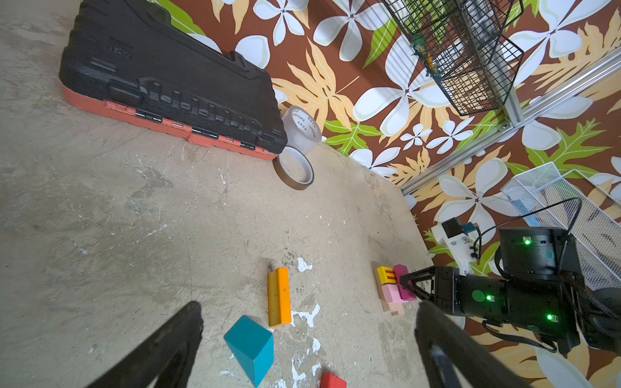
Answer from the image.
Query: does the camera sit more than 100 mm from point column 559, row 344
Result: yes
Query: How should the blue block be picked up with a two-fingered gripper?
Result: Grip it gently across opposite sides.
Query: Is point column 463, row 265 further back in the scene than point column 399, row 101?
Result: no
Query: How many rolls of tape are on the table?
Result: There are two rolls of tape.
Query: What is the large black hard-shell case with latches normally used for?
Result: It is normally used for storing and carrying tools or equipment.
Query: What's the distance from my viewpoint to the spot at pixel column 392, row 288?
Result: I'd estimate 410 mm.
